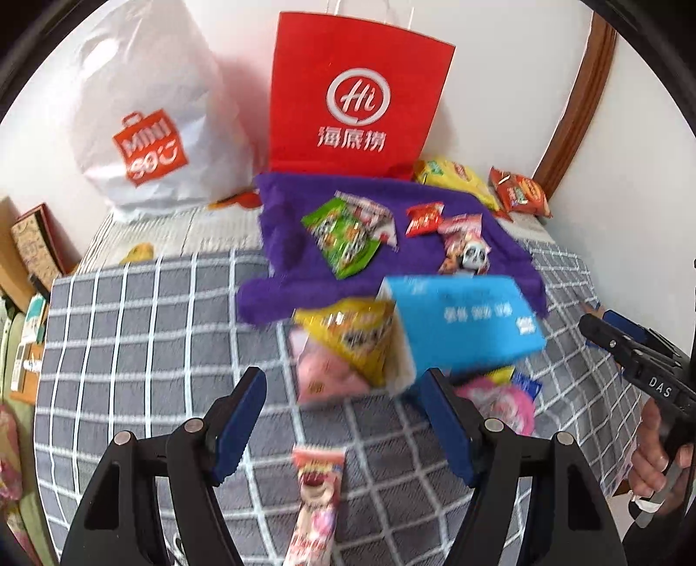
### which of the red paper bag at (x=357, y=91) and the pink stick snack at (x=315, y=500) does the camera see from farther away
The red paper bag.

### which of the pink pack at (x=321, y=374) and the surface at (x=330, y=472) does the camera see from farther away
The pink pack at (x=321, y=374).

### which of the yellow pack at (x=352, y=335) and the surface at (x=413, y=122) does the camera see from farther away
The surface at (x=413, y=122).

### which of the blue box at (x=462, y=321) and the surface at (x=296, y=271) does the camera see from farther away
The surface at (x=296, y=271).

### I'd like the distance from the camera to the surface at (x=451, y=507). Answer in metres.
0.149 m, roughly.

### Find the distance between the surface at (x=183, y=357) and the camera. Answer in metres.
The depth is 0.196 m.

